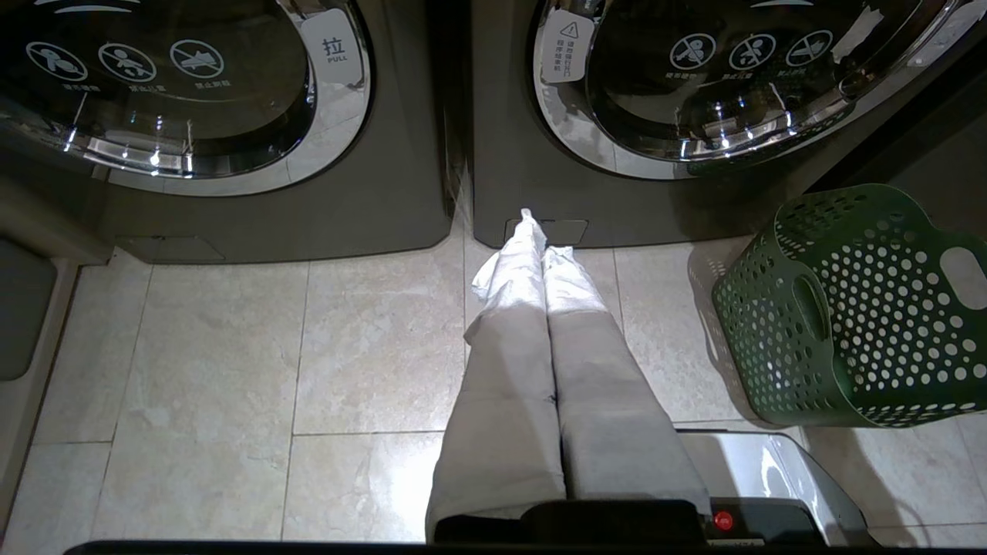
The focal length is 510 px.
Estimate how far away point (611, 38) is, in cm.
58.9
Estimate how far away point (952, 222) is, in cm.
105.1
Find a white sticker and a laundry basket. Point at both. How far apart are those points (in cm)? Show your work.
White sticker: pixel (567, 31), depth ≈ 57.3 cm
Laundry basket: pixel (854, 334), depth ≈ 100.0 cm
Offset in the image plane ≈ 75.0 cm
Depth offset = 100.0 - 57.3 = 42.7 cm
Total distance = √(offset in the image plane² + depth offset²) = √(75.0² + 42.7²) = 86.3 cm
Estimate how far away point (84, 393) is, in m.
1.009
